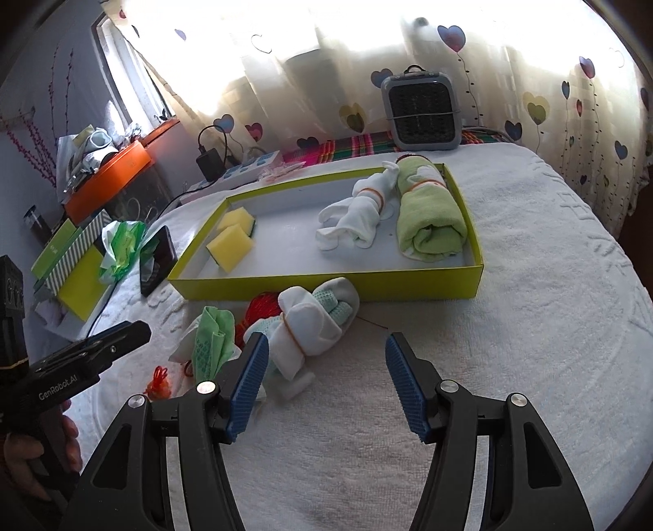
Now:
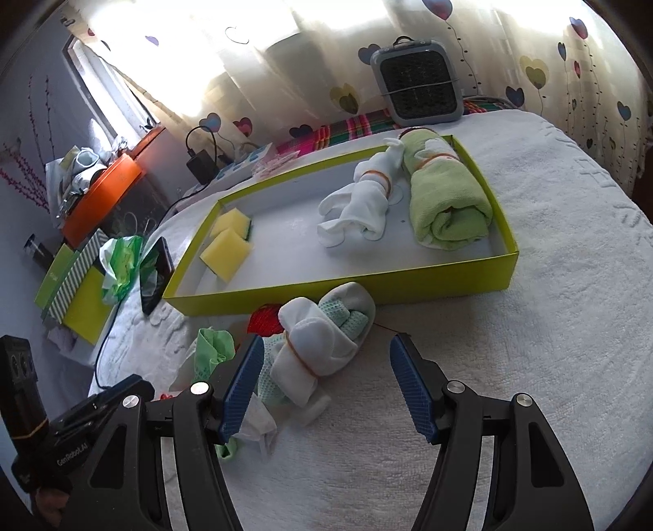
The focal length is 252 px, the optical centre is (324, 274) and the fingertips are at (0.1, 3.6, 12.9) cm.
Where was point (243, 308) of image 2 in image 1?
[242, 295]
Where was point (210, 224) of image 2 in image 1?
[216, 219]
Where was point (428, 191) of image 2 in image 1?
[414, 210]
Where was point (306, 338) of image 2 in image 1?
[300, 319]
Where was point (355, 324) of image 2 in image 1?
[341, 312]
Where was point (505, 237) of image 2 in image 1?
[474, 253]
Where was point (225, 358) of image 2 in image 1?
[225, 334]
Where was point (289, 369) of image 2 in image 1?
[283, 346]
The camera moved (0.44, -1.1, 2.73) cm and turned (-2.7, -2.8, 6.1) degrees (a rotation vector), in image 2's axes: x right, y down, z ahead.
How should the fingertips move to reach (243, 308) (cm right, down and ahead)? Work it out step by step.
Match in image 1: (242, 295)
Lens distortion: small
Corrected for the turn = (242, 295) rotated by (2.7, 2.8, -6.1) degrees = (258, 291)
Disparity in y = 291 − 308 = -17 px
Pixels from centre = 291 − 274 = 17 px
Depth = (focal length × move down − pixels from centre × move ahead) / disparity = (252 × (-1.1) − 17 × 2.73) / (-17) = (-277.2 − 46.41) / (-17) = -323.61 / (-17) = 19.0 cm
Right of the camera ≈ -6.4 cm
Down from the camera ≈ 2.7 cm
From the fingertips = (right, down, depth) − fingertips = (-6.4, 2.7, 19.0) − (0.1, 3.6, 12.9) = (-6.5, -0.9, 6.1) cm
Would the fingertips close on that exact spot? no
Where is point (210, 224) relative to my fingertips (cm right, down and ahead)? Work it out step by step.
Match in image 1: (216, 219)
Lens distortion: too large to triangulate
Estimated depth ≈ 27.1 cm
Right of the camera ≈ -13.5 cm
Down from the camera ≈ -5.9 cm
From the fingertips = (right, down, depth) − fingertips = (-13.5, -5.9, 27.1) − (0.1, 3.6, 12.9) = (-13.6, -9.5, 14.2) cm
Would the fingertips close on that exact spot? no
